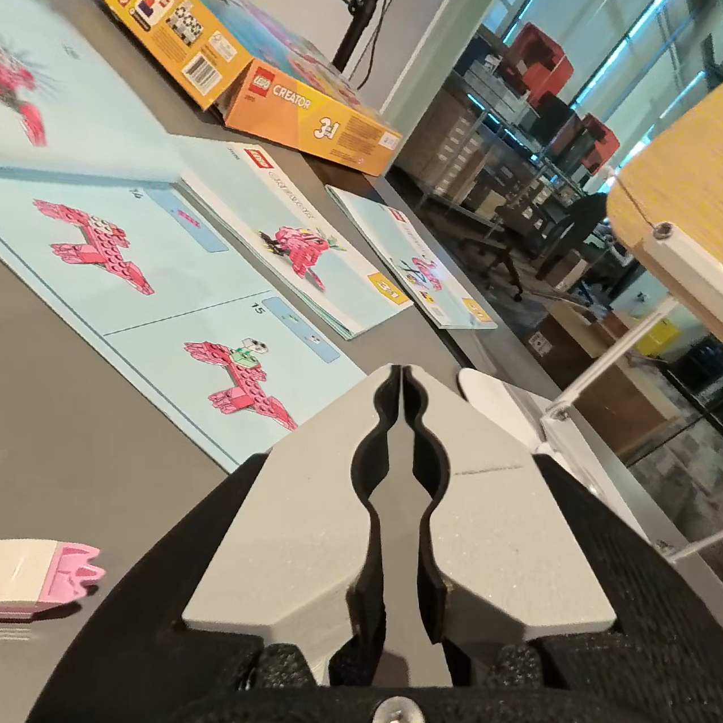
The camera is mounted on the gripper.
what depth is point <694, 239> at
287 millimeters

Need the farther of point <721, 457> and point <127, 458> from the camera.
point <721, 457>

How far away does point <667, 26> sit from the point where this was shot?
4877 millimeters

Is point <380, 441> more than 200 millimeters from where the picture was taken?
no

